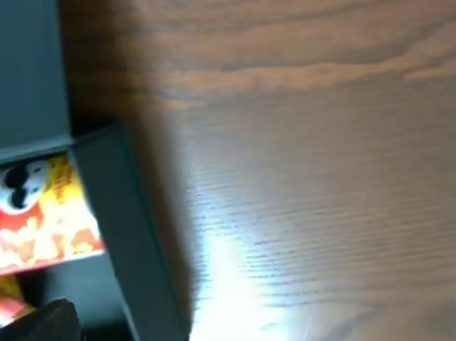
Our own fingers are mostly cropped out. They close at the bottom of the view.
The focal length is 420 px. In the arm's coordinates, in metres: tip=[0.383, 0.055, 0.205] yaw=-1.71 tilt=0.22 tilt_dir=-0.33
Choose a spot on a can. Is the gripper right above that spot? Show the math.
Can: at (9, 216)
Spot straight below the gripper: (265, 161)
Gap right in the picture: about -0.146 m
Gap up in the picture: about -0.019 m
Picture right, in the arm's axes = (cos(yaw), sin(yaw)) = (cos(-1.71), sin(-1.71)) = (-0.139, -0.990)
Picture up, in the arm's axes = (-sin(yaw), cos(yaw)) = (0.990, -0.139)
Move = gap right * picture right + gap up * picture up = -0.146 * (-0.139, -0.990) + (-0.019) * (0.990, -0.139) = (0.001, 0.147) m
Goal = tip + move = (0.383, 0.055) + (0.001, 0.147) = (0.384, 0.202) m
Length of the move = sqrt(0.001^2 + 0.147^2) = 0.147 m
Lined up (within 0.02 m)? 0.147 >= 0.02, so no
